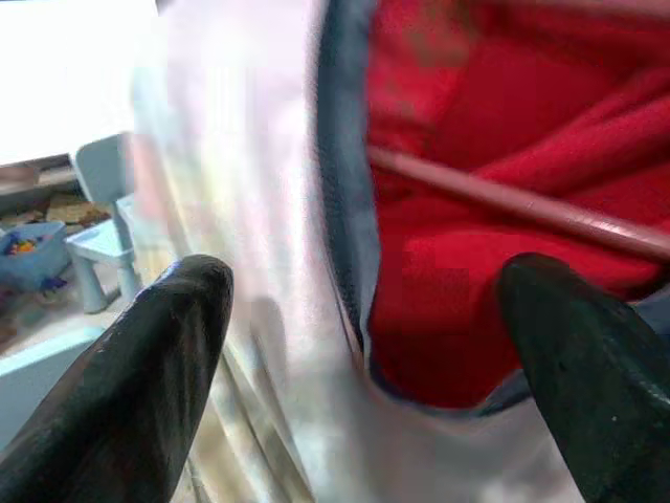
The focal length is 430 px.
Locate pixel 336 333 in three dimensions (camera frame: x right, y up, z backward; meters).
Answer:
(0.000, -0.022, -0.111)

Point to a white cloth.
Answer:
[241, 261]

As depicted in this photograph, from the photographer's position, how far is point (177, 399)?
2.80 inches

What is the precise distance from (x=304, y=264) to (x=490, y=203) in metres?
0.052

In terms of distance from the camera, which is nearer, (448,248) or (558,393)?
(558,393)

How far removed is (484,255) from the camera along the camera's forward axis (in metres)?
0.113

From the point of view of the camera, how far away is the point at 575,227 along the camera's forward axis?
0.104 meters

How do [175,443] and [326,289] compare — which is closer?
[175,443]

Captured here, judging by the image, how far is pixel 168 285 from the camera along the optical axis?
7.9cm

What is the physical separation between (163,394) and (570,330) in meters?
0.069

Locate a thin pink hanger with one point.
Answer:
(523,205)

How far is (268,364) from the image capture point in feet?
0.411

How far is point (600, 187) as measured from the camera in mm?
110

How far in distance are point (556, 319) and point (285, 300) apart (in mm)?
67

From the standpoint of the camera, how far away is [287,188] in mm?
110

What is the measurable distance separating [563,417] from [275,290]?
7.5 centimetres

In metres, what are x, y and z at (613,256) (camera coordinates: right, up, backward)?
(0.067, -0.001, -0.102)

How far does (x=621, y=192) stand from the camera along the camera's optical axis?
0.358ft
